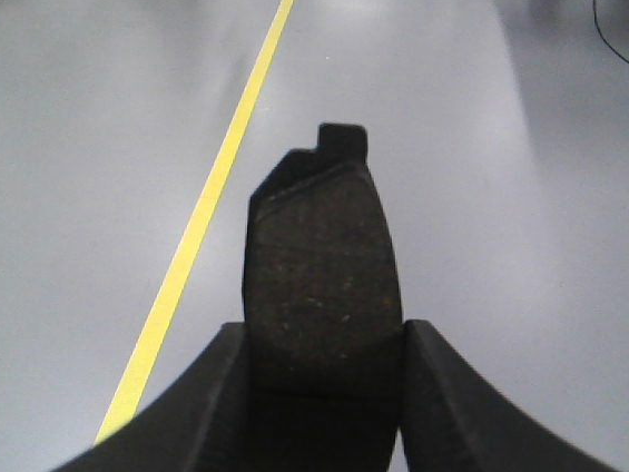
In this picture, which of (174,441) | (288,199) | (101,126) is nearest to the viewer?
(174,441)

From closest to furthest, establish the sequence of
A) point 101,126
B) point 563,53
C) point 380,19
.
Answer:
point 101,126 < point 563,53 < point 380,19

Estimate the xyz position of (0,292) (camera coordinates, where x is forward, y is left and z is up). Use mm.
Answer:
(1337, 744, -133)

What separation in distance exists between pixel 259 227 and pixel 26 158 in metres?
1.810

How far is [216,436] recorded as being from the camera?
87 millimetres

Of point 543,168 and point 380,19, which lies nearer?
point 543,168

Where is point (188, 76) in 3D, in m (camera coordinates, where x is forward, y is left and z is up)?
(2.075, 0.472, 0.602)

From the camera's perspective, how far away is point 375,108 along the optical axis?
6.466 ft

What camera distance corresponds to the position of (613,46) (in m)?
2.391

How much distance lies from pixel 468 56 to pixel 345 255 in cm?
236.9

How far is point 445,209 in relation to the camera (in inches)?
63.16

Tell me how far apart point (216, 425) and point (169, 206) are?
1.539m

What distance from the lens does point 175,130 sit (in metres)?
1.828

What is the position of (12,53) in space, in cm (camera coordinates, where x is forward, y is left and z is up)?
(214.9, 116.1, 70.3)

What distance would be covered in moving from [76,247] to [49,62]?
103.1 centimetres

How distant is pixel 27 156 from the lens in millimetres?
1705

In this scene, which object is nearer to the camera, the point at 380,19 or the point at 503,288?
the point at 503,288

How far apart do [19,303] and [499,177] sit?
137.6cm

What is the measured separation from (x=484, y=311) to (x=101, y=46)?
5.893ft

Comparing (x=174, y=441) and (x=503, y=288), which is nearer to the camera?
(x=174, y=441)

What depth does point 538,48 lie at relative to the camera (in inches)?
92.47

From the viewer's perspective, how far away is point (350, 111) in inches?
76.61

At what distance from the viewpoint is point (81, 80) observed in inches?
79.73
